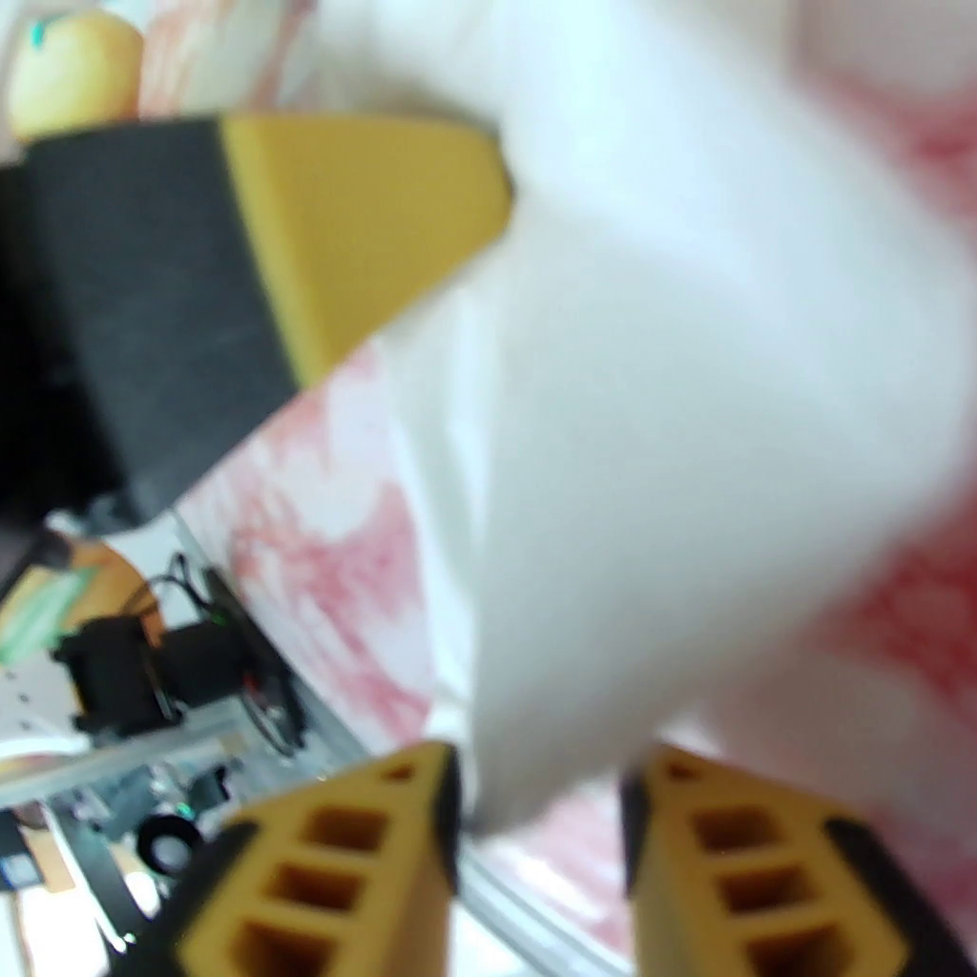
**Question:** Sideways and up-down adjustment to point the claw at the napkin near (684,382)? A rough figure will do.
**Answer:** Move the gripper 2 centimeters to the right and 6 centimeters up.

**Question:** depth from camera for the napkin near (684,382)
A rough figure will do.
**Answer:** Estimated at 8 centimeters.

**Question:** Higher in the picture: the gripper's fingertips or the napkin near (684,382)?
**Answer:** The napkin near (684,382) is higher in the picture.

